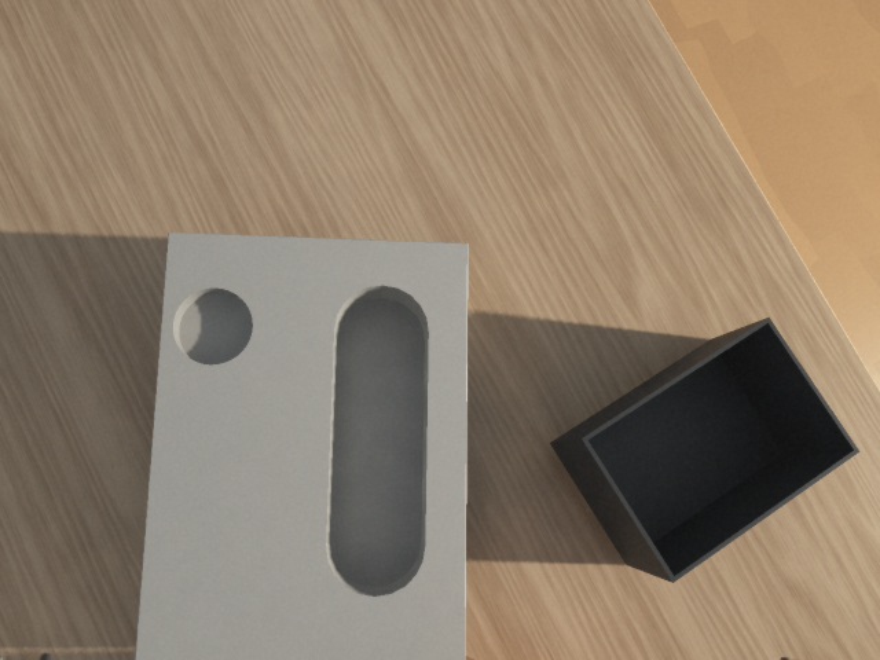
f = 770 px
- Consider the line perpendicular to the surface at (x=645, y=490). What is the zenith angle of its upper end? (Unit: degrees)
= 0
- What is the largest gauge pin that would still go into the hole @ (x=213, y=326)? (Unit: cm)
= 3.6
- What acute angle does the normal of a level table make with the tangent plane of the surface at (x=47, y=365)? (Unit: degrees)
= 90
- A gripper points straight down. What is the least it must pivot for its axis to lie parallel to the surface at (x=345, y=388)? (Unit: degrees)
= 90
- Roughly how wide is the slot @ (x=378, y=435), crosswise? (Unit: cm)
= 4.4
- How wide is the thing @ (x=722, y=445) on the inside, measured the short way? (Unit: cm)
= 6.8
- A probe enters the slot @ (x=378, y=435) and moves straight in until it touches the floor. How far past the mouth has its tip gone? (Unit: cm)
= 2.8
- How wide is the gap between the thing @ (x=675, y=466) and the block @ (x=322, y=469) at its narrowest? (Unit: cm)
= 4.8
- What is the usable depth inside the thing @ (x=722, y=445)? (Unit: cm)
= 6.1
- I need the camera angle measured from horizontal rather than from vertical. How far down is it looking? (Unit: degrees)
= 79
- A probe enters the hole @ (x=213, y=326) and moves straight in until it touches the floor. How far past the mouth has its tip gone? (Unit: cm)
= 1.1
